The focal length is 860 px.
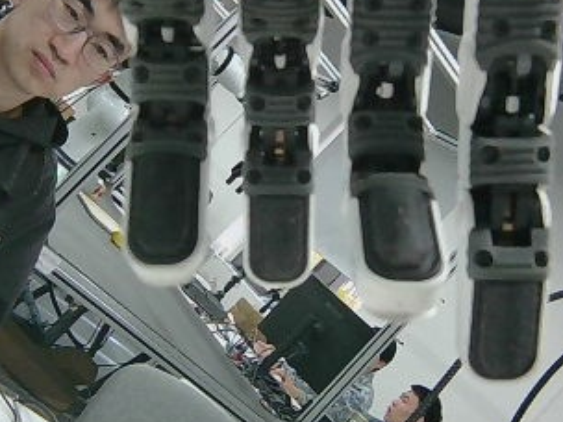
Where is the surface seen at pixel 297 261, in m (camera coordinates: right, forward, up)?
(0.004, 0.211, -0.012)

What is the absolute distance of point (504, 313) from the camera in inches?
6.65

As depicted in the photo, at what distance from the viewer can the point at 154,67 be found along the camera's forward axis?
17.2 centimetres

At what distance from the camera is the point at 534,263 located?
0.170 meters

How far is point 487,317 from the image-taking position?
0.557ft

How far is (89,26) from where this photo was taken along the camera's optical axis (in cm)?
107.5

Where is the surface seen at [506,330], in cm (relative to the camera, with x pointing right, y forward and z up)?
(4.4, 16.9, -2.3)

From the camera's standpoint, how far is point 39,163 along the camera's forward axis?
1256 mm

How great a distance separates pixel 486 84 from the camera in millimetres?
168

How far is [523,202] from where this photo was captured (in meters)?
0.169

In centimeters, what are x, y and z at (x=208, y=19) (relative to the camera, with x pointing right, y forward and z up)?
(-1.5, 17.0, 3.9)

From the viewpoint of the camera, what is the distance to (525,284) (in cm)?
16.9
